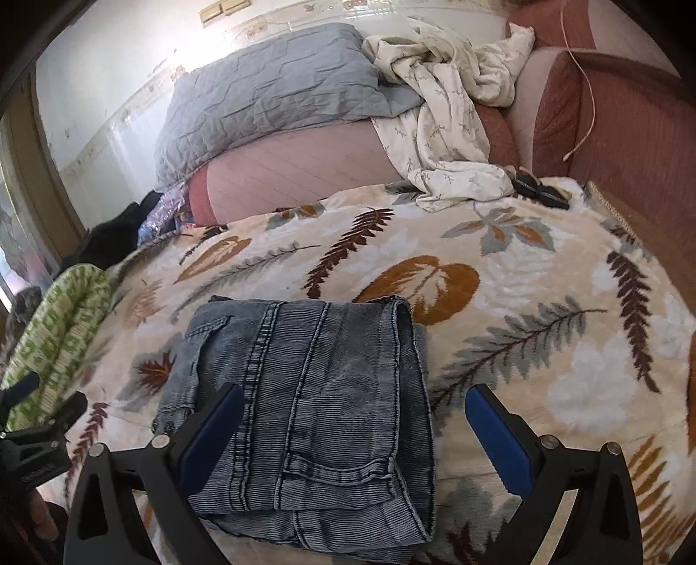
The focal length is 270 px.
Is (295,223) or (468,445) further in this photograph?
(295,223)

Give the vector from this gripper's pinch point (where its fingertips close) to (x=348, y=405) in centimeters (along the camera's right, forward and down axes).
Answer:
(-0.4, 3.0, 2.6)

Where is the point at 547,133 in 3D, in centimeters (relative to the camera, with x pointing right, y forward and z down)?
(43.7, 38.2, -38.9)

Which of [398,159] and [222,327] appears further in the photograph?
[398,159]

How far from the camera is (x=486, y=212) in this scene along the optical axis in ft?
1.195

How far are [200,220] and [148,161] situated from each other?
535 mm

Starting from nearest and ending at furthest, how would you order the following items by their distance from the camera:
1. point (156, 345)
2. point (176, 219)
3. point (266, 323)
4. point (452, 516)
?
point (452, 516), point (266, 323), point (156, 345), point (176, 219)

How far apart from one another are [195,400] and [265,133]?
0.558m

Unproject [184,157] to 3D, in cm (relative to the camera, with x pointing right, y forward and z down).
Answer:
(-41.0, 48.2, -36.4)

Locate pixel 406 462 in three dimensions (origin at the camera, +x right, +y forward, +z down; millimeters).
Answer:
(33, 141, 95)

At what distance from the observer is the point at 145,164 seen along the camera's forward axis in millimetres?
693

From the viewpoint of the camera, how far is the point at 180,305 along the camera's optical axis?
37.7 cm

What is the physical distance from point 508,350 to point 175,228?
2.599 ft

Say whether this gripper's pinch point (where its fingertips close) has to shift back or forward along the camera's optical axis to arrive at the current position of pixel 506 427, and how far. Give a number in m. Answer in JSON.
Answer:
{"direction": "back", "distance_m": 0.057}

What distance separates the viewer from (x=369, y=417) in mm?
151

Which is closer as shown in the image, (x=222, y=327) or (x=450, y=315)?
(x=222, y=327)

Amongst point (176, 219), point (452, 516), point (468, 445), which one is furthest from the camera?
point (176, 219)

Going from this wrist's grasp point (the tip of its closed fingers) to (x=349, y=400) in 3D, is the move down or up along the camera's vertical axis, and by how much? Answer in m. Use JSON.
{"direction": "down", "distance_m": 0.023}

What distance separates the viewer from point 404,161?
0.455 meters

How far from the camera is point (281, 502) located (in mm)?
111

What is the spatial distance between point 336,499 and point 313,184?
1.769 feet

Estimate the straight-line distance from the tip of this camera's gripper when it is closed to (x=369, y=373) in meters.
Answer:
0.060

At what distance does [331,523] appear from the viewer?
4.35 inches

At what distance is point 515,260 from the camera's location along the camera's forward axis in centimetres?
28.0

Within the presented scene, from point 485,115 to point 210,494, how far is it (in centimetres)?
71.4

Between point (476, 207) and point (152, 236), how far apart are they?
787mm

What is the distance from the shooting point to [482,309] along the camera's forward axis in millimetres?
244
